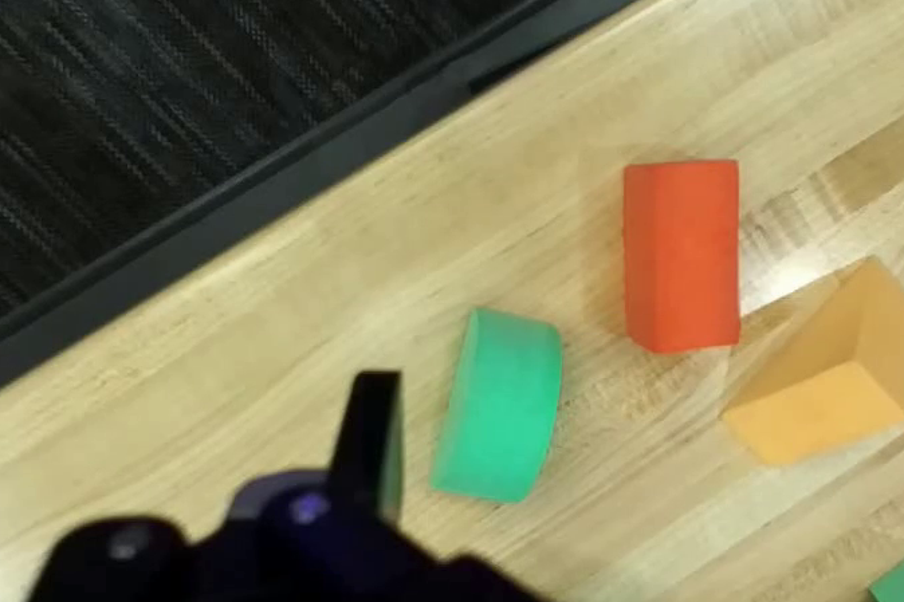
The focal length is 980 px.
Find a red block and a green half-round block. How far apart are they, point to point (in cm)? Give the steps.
Red block: pixel (680, 193), depth ≈ 38.4 cm
Green half-round block: pixel (495, 441), depth ≈ 38.2 cm
Gap in the image plane ≈ 12.1 cm
Depth gap = 38.4 − 38.2 = 0.2 cm
Straight-line distance = √(gap in the image plane² + depth gap²) = √(12.1² + 0.2²) = 12.1 cm
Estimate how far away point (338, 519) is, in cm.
11.1
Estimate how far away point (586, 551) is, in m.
0.442
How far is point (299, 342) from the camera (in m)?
0.404
